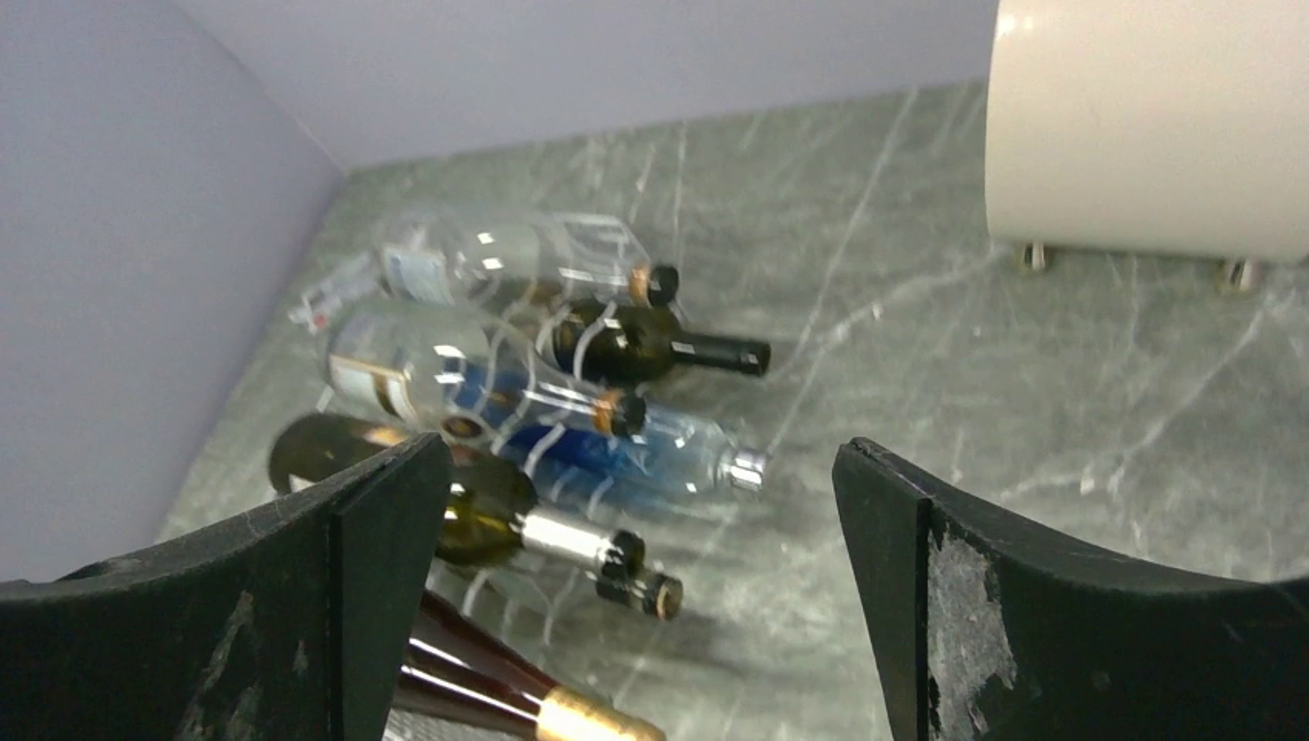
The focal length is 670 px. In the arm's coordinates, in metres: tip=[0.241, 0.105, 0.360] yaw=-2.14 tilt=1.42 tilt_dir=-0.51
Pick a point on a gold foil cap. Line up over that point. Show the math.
Gold foil cap: pixel (579, 709)
Going straight down, the gripper lands at: (854, 655)
Gap right in the picture ≈ -0.122 m
Gap up in the picture ≈ -0.038 m
Picture right, in the arm's axes = (cos(yaw), sin(yaw)) = (cos(-2.14), sin(-2.14)) = (-0.539, -0.842)
Picture up, in the arm's axes = (-sin(yaw), cos(yaw)) = (0.842, -0.539)
Move = gap right · picture right + gap up · picture up = -0.122 · (-0.539, -0.842) + (-0.038) · (0.842, -0.539) = (0.034, 0.123) m
New position = tip + move = (0.241, 0.105) + (0.034, 0.123) = (0.275, 0.228) m
Distance to move = √(0.034² + 0.123²) = 0.128 m
Lined up already (within 0.02 m)? 0.128 ≥ 0.02, so no
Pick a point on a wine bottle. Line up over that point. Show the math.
Wine bottle: pixel (425, 362)
Going straight down, the gripper lands at: (854, 655)
Gap right in the picture ≈ -0.237 m
Gap up in the picture ≈ 0.172 m
Picture right, in the arm's axes = (cos(yaw), sin(yaw)) = (cos(-2.14), sin(-2.14)) = (-0.539, -0.842)
Picture up, in the arm's axes = (-sin(yaw), cos(yaw)) = (0.842, -0.539)
Move = gap right · picture right + gap up · picture up = -0.237 · (-0.539, -0.842) + 0.172 · (0.842, -0.539) = (0.273, 0.107) m
New position = tip + move = (0.241, 0.105) + (0.273, 0.107) = (0.514, 0.212) m
Distance to move = √(0.273² + 0.107²) = 0.293 m
Lined up already (within 0.02 m)? 0.293 ≥ 0.02, so no
